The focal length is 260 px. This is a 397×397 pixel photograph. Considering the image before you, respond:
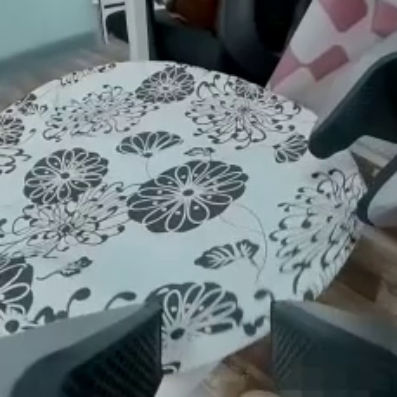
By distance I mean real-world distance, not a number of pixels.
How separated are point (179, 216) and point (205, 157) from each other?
0.080 metres

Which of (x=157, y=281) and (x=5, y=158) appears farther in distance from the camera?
(x=5, y=158)

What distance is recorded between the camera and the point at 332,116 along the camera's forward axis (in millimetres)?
156

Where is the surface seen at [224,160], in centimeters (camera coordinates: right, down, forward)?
(2.6, -3.9, 26.0)

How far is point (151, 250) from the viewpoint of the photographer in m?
0.189

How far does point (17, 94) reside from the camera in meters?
1.198

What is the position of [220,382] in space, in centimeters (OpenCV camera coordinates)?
(4.5, 39.9, 50.5)

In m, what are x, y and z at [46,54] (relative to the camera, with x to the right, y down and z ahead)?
(-1.035, -0.944, 1.460)

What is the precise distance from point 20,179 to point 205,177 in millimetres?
179

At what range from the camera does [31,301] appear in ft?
0.503

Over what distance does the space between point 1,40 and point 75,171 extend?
168.9 centimetres

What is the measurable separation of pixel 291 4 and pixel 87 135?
0.490 m

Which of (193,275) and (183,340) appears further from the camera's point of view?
(193,275)

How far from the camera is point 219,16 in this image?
432 mm

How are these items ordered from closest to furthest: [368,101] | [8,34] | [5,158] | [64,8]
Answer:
[368,101] → [5,158] → [8,34] → [64,8]

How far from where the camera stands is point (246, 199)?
221 mm

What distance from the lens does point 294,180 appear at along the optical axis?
0.228 m

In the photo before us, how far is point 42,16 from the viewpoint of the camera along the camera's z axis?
1285 mm

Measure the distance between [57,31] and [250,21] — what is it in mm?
1638

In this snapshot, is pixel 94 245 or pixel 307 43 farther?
pixel 307 43

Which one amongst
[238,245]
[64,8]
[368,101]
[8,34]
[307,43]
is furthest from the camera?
[64,8]

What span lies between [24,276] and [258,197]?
192mm

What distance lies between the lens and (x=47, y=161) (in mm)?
243
